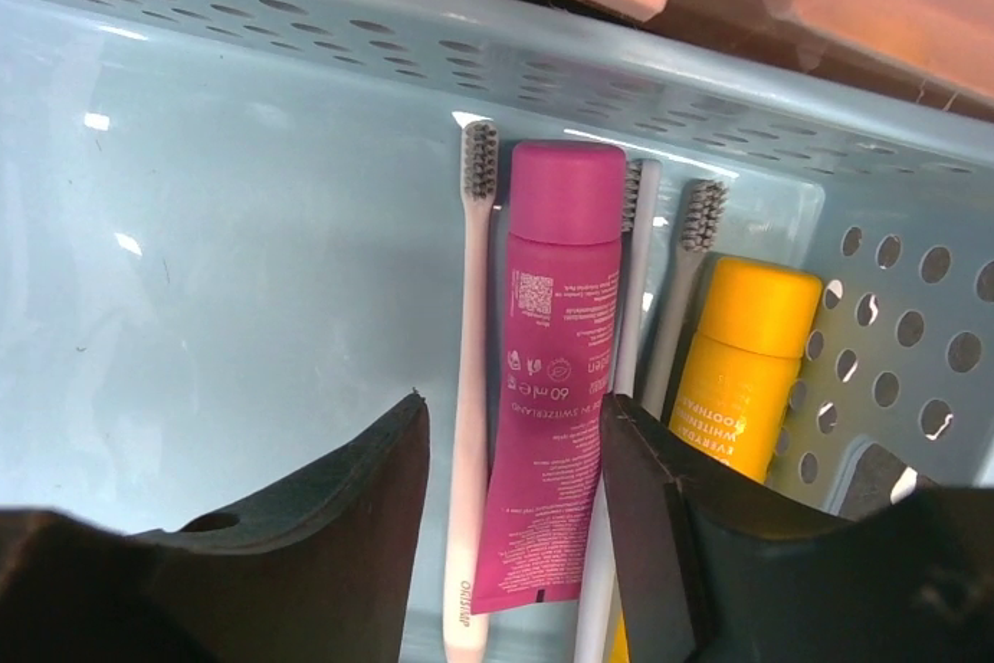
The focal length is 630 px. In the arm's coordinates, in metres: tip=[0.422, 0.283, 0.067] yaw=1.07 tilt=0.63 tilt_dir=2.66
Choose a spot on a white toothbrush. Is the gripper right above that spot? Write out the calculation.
White toothbrush: pixel (471, 304)
Where the gripper would land: (495, 365)
Error right in the image: about -0.006 m
Error up in the image: about 0.016 m
Image right, in the arm's axes = (cos(yaw), sin(yaw)) = (cos(1.07), sin(1.07)) = (0.480, 0.877)
Image up, in the arm's axes = (-sin(yaw), cos(yaw)) = (-0.877, 0.480)
Move = error right * image right + error up * image up = -0.006 * (0.480, 0.877) + 0.016 * (-0.877, 0.480) = (-0.017, 0.002) m
Goal = tip + move = (0.422, 0.283) + (-0.017, 0.002) = (0.405, 0.285) m
Length of the move = sqrt((-0.017)^2 + 0.002^2) = 0.017 m
Lined up (within 0.02 m)? 0.017 < 0.02, so yes
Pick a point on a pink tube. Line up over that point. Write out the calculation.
Pink tube: pixel (555, 347)
Where the gripper would land: (495, 365)
Error right in the image: about 0.017 m
Error up in the image: about 0.008 m
Image right, in the arm's axes = (cos(yaw), sin(yaw)) = (cos(1.07), sin(1.07)) = (0.480, 0.877)
Image up, in the arm's axes = (-sin(yaw), cos(yaw)) = (-0.877, 0.480)
Move = error right * image right + error up * image up = 0.017 * (0.480, 0.877) + 0.008 * (-0.877, 0.480) = (0.001, 0.019) m
Goal = tip + move = (0.422, 0.283) + (0.001, 0.019) = (0.423, 0.302) m
Length of the move = sqrt(0.001^2 + 0.019^2) = 0.019 m
Lined up already (within 0.02 m)? 0.019 < 0.02, so yes
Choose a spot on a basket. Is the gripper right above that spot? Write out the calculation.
Basket: pixel (128, 289)
Where the gripper would land: (495, 365)
Error right in the image: about -0.108 m
Error up in the image: about 0.020 m
Image right, in the arm's axes = (cos(yaw), sin(yaw)) = (cos(1.07), sin(1.07)) = (0.480, 0.877)
Image up, in the arm's axes = (-sin(yaw), cos(yaw)) = (-0.877, 0.480)
Move = error right * image right + error up * image up = -0.108 * (0.480, 0.877) + 0.020 * (-0.877, 0.480) = (-0.069, -0.085) m
Goal = tip + move = (0.422, 0.283) + (-0.069, -0.085) = (0.353, 0.198) m
Length of the move = sqrt((-0.069)^2 + (-0.085)^2) = 0.109 m
Lined up (within 0.02 m)? 0.109 >= 0.02, so no
